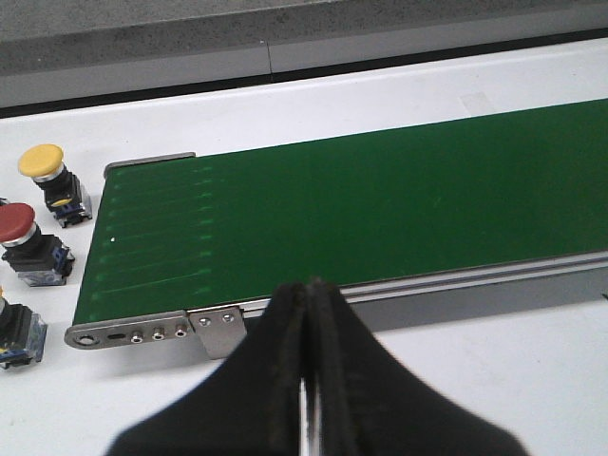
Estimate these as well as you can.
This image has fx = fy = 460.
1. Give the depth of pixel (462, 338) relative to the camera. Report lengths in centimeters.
Approx. 35.0 cm.
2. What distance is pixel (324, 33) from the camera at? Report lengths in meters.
Approx. 0.540 m.
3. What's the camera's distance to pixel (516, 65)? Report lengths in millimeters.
Approx. 569 mm.
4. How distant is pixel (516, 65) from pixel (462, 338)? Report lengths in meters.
Approx. 0.375 m.
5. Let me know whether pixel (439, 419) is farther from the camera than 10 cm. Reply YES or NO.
NO.
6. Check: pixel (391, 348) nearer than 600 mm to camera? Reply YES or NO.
YES.
